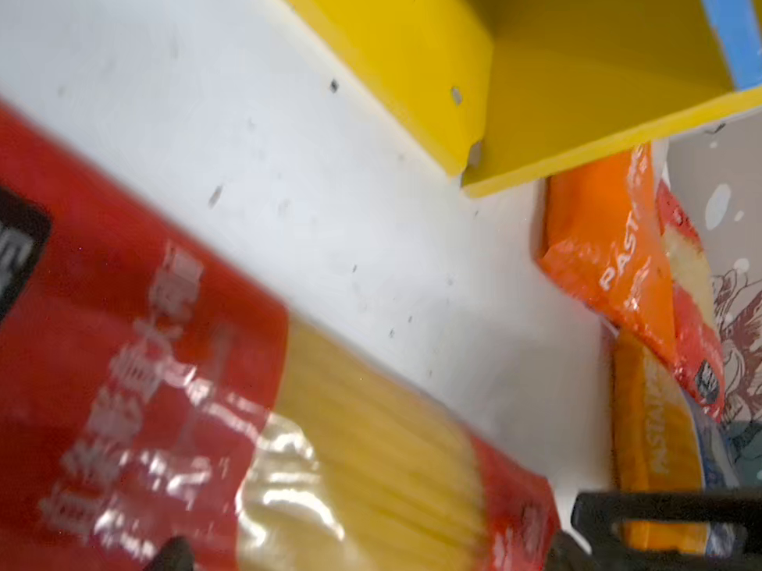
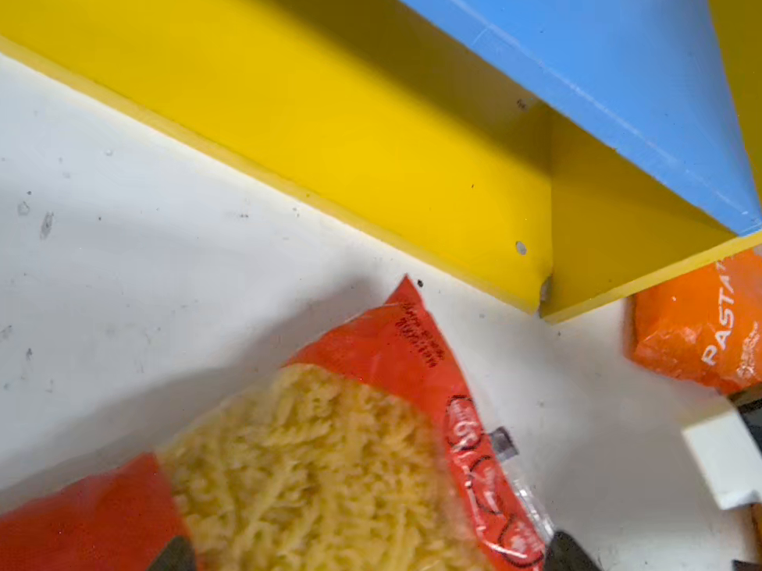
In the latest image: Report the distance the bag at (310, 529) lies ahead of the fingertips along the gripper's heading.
around 6.7 cm
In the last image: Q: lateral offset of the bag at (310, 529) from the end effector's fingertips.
1.9 cm to the left
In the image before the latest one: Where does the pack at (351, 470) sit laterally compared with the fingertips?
0.3 cm to the left
